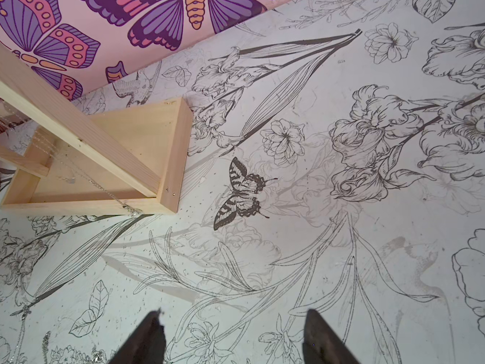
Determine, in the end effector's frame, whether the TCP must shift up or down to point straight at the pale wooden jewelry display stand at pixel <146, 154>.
down

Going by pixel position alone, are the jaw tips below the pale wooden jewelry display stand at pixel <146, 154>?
yes

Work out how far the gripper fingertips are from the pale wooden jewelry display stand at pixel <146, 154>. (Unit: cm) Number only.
32.0

